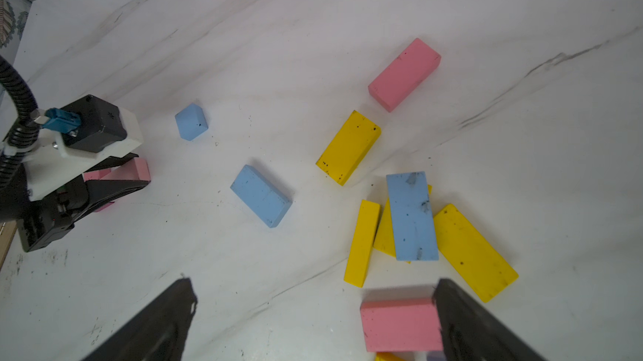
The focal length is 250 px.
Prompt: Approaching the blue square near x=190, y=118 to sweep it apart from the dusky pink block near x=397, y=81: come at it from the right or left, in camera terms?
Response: Right

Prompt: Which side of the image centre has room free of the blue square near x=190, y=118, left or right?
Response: Right

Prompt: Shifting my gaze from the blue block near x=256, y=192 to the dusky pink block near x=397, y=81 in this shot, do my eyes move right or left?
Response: Right

